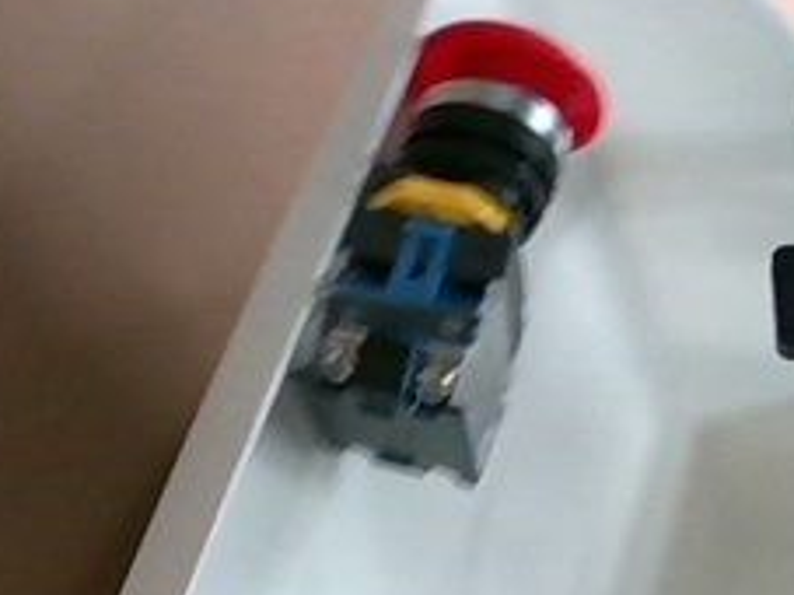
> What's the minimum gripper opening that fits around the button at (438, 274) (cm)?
3.3
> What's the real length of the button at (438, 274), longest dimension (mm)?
92
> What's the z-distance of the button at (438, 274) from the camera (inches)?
10.0
